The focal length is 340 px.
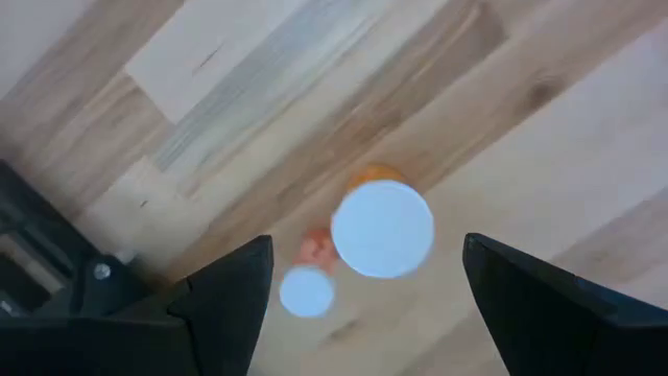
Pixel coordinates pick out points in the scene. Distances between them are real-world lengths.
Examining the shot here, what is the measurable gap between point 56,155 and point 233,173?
0.11 metres

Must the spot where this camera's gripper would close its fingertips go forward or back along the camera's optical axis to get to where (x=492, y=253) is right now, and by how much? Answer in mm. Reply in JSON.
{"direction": "back", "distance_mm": 20}

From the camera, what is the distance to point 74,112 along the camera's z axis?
0.21 m

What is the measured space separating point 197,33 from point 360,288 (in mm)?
187

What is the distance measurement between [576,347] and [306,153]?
0.548ft

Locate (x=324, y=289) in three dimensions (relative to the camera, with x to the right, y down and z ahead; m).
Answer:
(-0.006, 0.046, 0.157)

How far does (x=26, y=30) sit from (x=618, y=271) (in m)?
0.39

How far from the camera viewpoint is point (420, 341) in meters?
0.24

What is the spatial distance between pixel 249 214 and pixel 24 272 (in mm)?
166

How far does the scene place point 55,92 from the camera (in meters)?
0.20

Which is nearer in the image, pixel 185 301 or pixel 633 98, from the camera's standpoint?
pixel 185 301

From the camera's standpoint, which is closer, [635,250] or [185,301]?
[185,301]

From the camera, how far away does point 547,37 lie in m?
0.18

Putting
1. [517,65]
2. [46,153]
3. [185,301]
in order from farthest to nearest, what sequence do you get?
[46,153] → [517,65] → [185,301]

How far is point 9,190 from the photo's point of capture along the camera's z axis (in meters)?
0.21

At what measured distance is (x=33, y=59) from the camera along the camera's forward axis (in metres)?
0.20

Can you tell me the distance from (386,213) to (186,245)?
15.6 centimetres

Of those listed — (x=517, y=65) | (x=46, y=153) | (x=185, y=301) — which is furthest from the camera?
(x=46, y=153)

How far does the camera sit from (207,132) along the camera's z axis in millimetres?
207

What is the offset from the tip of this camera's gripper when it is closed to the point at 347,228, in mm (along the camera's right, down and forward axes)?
(-6, -4, 26)

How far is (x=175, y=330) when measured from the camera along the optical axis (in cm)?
5.4

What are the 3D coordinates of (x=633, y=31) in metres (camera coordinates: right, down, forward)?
(0.161, -0.087, 0.183)

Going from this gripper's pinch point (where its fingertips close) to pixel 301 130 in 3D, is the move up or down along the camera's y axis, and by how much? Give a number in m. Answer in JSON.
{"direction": "up", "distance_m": 0.056}

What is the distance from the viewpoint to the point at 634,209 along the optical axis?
8.19 inches

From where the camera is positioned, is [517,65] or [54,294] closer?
[517,65]

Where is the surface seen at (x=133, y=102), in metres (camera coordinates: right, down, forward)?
(-0.124, -0.054, 0.204)

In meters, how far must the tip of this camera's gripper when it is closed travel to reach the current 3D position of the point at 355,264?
0.03
